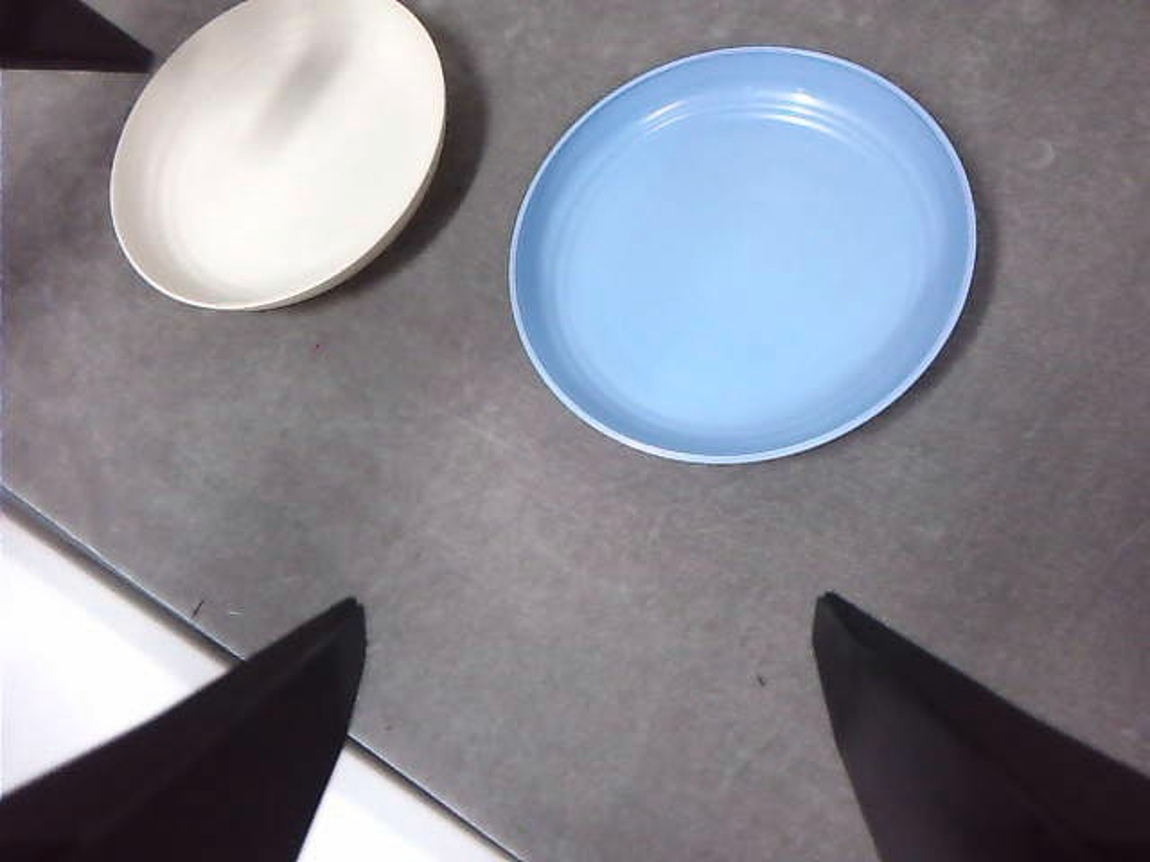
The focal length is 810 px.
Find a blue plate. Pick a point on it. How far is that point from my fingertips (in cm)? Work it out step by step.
Where the fingertips would meet: pixel (595, 622), depth ~ 12.3 cm
Blue plate: pixel (744, 237), depth ~ 37.8 cm
Ahead = object depth - fingertip depth = 37.8 - 12.3 = 25.5 cm
Right of the fingertips ~ 7.1 cm
Down from the fingertips ~ -11.9 cm
Distance = sqrt(ahead**2 + right**2 + down**2) = sqrt(25.5**2 + 7.1**2 + (-11.9)**2) = 29.0 cm
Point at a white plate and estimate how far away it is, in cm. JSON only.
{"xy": [277, 153], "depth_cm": 45.7}
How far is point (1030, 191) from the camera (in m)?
0.36
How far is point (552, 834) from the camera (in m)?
0.33
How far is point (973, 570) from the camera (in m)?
0.32
